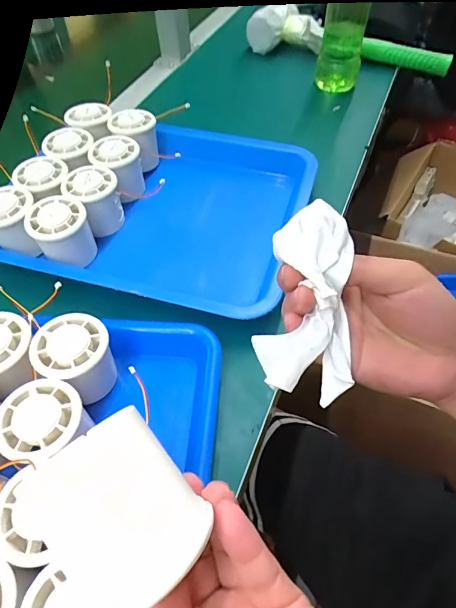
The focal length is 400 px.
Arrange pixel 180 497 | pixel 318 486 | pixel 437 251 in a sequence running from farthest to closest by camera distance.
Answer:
pixel 437 251, pixel 318 486, pixel 180 497

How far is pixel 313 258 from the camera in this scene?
0.754 ft

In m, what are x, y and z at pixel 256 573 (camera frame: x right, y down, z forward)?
(0.012, 0.110, 0.165)

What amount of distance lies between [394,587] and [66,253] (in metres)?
0.445

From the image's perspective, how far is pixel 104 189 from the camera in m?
0.413

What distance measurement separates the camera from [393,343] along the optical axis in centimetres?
25.8

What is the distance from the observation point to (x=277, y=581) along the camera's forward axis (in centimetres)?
17.1

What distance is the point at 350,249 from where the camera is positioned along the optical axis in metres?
0.242

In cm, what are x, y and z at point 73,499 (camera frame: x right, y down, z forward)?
(-5.8, 7.3, 15.1)

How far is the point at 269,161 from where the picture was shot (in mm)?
494

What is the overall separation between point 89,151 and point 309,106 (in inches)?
14.97

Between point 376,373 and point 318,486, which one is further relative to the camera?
point 318,486

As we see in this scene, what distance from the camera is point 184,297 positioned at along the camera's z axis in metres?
0.361

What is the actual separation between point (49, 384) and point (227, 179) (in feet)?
1.097

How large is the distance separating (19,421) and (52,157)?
0.298m

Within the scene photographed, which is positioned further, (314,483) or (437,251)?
(437,251)

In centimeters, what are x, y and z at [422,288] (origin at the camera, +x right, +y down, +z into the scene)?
(11.4, -0.9, 23.7)

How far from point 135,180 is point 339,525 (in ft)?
1.500

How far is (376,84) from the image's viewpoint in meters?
0.586

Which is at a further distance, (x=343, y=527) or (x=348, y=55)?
(x=348, y=55)

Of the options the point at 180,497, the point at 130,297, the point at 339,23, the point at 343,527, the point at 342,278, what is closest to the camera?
the point at 180,497

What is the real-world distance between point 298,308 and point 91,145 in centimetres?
35.2

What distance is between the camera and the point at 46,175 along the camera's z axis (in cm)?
42.7
